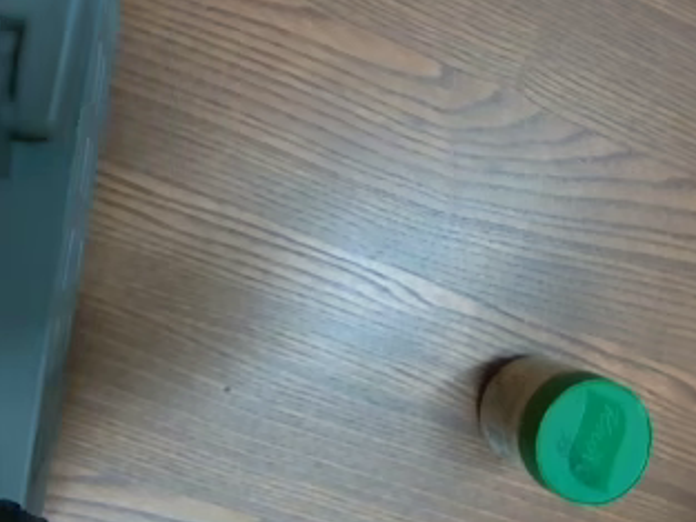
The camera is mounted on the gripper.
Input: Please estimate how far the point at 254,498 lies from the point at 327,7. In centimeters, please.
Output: The distance is about 28.4 cm.
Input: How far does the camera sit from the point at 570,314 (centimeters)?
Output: Around 44.3 cm.
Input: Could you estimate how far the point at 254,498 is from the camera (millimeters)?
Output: Looks like 412 mm.
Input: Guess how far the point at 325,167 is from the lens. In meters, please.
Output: Estimated at 0.418 m.
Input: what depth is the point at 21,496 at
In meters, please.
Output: It's 0.138 m away.
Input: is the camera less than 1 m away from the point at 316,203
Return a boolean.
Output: True
